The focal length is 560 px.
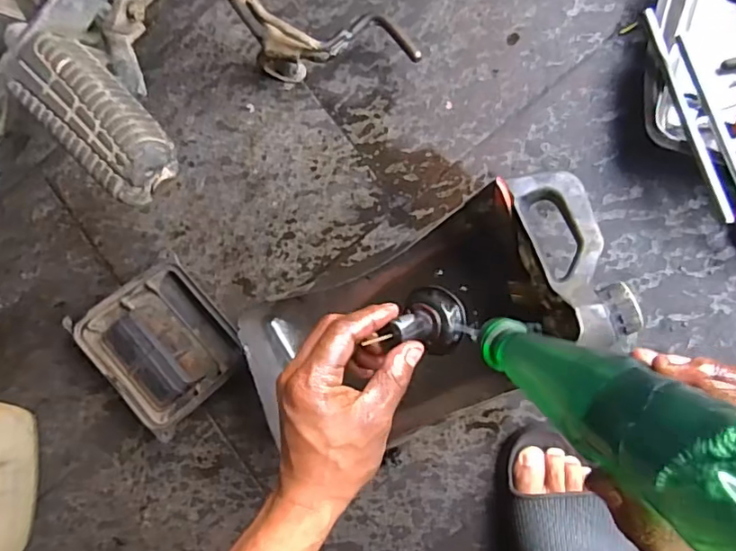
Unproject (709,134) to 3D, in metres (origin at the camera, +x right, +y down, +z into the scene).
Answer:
(0.291, -0.119, 0.452)

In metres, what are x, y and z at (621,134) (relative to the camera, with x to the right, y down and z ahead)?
(0.241, -0.132, 0.515)

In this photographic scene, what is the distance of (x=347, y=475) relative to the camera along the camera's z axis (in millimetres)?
347

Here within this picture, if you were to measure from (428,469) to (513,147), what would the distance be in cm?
33.0

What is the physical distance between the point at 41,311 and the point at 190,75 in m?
0.309

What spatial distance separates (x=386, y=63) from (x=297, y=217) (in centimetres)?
18.0

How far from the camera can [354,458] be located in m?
0.348

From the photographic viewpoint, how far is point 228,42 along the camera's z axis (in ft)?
2.076

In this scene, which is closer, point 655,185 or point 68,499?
point 655,185

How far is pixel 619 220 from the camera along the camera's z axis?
1.674 feet

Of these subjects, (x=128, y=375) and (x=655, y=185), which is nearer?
(x=655, y=185)

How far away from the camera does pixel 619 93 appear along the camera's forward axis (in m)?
0.519

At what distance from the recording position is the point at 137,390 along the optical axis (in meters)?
0.582

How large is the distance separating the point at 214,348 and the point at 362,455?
0.300 m

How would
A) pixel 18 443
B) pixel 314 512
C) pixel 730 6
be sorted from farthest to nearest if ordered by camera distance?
pixel 18 443, pixel 730 6, pixel 314 512

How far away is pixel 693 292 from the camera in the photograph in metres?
0.483

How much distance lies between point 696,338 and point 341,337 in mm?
343

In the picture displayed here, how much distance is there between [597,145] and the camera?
52.1cm

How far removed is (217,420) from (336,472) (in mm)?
294

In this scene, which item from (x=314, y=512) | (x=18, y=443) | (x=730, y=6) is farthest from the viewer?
(x=18, y=443)

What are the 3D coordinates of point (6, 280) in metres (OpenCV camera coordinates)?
(-0.397, 0.011, 0.684)

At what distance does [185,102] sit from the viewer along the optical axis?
2.100ft

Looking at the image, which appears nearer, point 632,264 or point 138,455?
point 632,264
